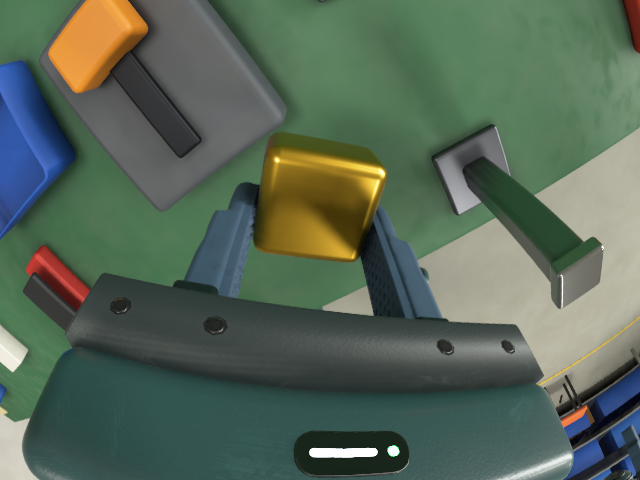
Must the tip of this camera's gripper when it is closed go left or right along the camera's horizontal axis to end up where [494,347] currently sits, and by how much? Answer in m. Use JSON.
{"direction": "right", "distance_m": 0.049}

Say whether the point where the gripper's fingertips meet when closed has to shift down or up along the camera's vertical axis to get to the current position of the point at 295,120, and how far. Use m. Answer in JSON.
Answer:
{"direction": "up", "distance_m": 0.082}

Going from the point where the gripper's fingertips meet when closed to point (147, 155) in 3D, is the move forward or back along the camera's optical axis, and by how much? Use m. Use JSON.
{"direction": "forward", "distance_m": 0.051}

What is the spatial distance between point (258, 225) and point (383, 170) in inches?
2.18

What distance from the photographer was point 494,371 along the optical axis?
2.41 inches

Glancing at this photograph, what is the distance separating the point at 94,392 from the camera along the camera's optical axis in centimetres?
3.8

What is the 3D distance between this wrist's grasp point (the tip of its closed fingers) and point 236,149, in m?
0.090

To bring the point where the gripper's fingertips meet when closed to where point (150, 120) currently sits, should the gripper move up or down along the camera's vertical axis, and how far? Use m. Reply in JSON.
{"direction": "up", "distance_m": 0.067}

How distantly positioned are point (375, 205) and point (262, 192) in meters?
0.046

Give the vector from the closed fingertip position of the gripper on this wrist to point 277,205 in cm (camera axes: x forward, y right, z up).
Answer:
(-3.1, -1.2, 0.0)

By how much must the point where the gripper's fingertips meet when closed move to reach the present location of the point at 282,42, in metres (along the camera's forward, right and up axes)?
(0.051, -0.023, 0.134)

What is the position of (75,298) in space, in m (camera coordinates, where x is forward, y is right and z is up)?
(0.311, -0.310, -0.074)

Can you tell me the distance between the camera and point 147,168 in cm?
20.8

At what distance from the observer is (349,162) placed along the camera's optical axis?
0.117 meters

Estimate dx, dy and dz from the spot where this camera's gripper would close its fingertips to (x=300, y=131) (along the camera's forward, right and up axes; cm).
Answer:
(9.3, -1.1, 7.4)

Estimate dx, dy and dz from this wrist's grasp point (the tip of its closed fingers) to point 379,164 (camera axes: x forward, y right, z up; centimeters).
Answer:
(-3.1, 2.8, 1.6)

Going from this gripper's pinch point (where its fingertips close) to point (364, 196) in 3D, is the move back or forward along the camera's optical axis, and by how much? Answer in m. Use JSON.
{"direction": "back", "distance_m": 0.029}

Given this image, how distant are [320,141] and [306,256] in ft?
0.164

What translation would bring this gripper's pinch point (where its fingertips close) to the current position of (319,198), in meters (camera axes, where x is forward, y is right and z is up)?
(-0.030, 0.005, 0.002)

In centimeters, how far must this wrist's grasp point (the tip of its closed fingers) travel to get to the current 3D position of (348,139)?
12.4
